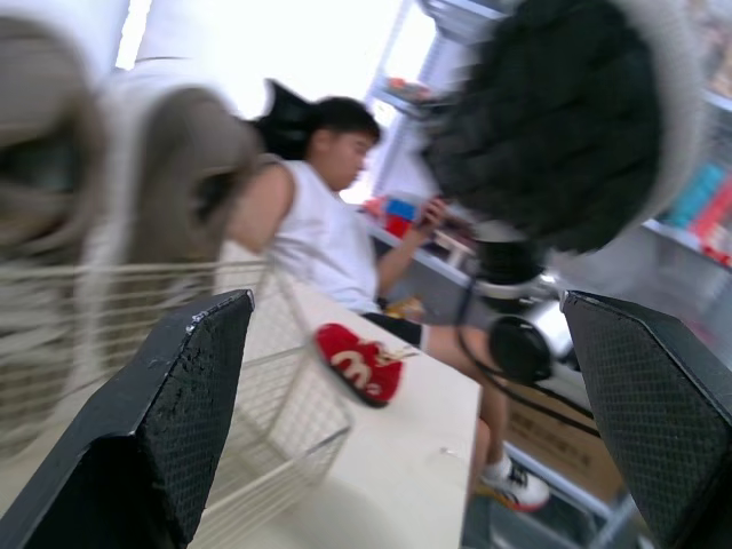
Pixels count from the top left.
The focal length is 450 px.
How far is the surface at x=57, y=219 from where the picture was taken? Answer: around 0.231 m
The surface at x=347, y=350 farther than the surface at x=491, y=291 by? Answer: around 0.227 m
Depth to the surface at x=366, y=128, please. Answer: around 1.215 m
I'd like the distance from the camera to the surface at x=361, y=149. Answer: around 1.220 m
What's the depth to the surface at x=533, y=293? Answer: around 0.391 m
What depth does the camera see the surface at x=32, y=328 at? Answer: around 0.254 m
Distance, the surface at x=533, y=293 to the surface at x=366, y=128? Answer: around 0.933 m
